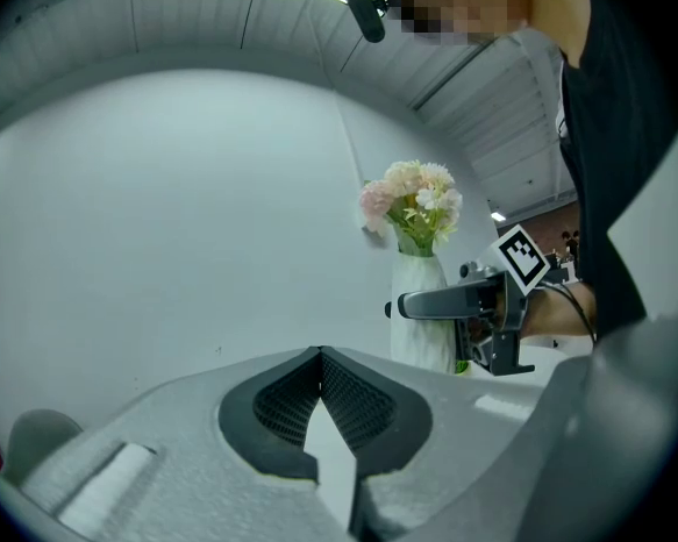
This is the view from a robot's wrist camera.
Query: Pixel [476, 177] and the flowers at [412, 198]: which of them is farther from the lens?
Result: pixel [476, 177]
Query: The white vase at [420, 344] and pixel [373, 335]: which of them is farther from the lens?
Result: pixel [373, 335]
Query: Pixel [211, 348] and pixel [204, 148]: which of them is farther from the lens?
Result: pixel [204, 148]
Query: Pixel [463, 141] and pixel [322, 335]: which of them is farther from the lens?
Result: pixel [463, 141]
